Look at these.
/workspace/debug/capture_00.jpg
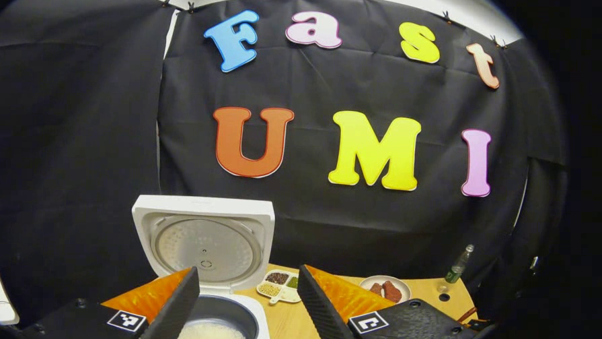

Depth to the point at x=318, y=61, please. The camera is 0.690 m from the point at x=318, y=61.
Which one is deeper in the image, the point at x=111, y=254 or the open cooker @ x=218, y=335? It would be the point at x=111, y=254.
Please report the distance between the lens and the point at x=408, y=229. Roughly 0.712 m from the viewpoint.
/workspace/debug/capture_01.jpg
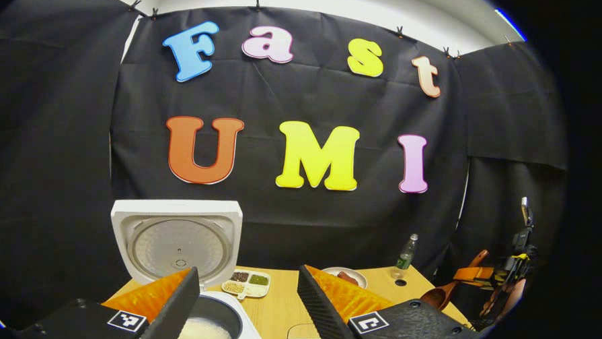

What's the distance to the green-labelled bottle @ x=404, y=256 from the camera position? It's roughly 0.658 m from the lens.
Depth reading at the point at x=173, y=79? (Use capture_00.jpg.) Maybe 0.705 m.
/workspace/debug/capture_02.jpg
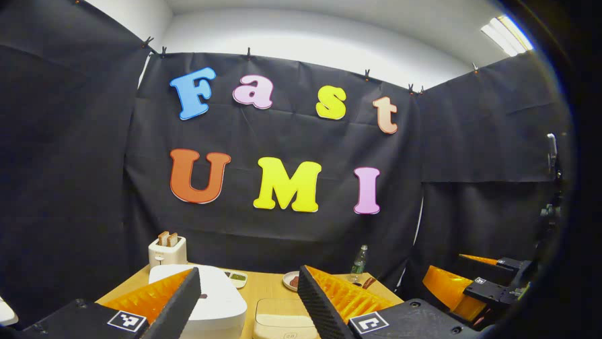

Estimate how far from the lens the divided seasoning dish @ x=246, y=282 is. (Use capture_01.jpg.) Around 0.576 m.
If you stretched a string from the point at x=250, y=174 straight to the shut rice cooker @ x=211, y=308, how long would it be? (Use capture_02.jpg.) Close to 0.763 m.
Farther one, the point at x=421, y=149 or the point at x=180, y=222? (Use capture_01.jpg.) The point at x=421, y=149, it's more distant.
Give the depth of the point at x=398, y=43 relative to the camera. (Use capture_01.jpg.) Approximately 0.807 m.
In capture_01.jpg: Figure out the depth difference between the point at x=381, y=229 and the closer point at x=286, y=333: Something like 0.495 m.
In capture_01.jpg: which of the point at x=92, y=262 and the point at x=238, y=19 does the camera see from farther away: The point at x=238, y=19 is further.
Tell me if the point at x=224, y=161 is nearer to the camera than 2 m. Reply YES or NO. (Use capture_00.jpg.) YES
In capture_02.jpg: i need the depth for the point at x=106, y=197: About 0.661 m from the camera.
